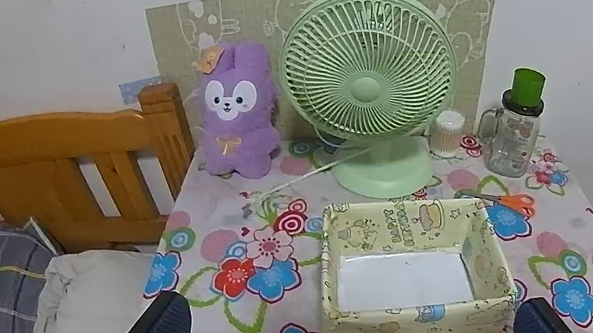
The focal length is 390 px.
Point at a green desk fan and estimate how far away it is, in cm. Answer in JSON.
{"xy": [368, 61], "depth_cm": 43.2}
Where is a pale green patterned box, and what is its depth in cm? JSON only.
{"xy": [403, 225], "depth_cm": 49.3}
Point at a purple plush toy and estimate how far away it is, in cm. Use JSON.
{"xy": [241, 138], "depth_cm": 62.4}
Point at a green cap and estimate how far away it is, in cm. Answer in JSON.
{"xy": [526, 90], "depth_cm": 56.3}
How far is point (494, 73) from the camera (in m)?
0.696
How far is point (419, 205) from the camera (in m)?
0.480
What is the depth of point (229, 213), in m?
0.605
